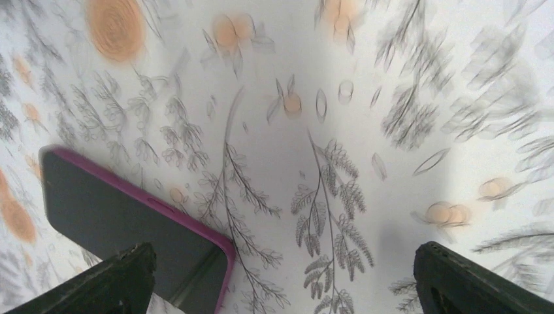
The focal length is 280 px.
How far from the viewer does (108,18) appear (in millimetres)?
142

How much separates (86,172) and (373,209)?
6.93 inches

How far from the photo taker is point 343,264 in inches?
5.30

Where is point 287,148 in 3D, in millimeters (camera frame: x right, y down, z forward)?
(4, -3, 127)

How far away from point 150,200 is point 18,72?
124mm

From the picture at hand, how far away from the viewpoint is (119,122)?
16.2 cm

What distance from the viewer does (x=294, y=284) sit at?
15.0 centimetres

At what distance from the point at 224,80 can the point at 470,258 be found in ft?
0.416

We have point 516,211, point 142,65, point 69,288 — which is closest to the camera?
point 69,288

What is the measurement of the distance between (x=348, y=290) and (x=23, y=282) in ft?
1.107

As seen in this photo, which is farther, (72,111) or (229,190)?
(72,111)

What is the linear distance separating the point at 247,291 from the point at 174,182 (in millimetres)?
76

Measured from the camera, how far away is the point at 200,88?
0.440ft

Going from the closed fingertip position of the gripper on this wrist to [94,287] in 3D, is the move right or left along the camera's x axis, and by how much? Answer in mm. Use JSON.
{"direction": "left", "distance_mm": 46}

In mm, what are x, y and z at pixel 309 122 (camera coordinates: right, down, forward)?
(13, -14, 119)

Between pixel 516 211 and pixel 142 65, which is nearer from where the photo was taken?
pixel 516 211

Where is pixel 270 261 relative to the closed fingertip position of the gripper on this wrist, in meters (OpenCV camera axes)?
(-0.006, 0.022, 0.056)

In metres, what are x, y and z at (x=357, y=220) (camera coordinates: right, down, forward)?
(0.035, 0.028, 0.125)

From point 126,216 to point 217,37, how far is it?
0.127 metres

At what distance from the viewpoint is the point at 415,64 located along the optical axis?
0.322 ft

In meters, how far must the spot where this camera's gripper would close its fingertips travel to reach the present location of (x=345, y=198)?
0.043

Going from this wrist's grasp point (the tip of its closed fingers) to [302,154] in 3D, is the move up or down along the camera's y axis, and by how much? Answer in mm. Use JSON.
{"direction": "up", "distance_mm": 35}

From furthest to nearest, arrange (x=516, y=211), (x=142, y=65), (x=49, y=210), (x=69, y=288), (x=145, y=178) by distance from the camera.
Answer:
(x=49, y=210)
(x=145, y=178)
(x=142, y=65)
(x=516, y=211)
(x=69, y=288)

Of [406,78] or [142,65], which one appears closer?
[406,78]

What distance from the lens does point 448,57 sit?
0.094m

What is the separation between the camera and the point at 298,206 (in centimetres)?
13.4

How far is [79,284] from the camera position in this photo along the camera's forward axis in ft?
0.213
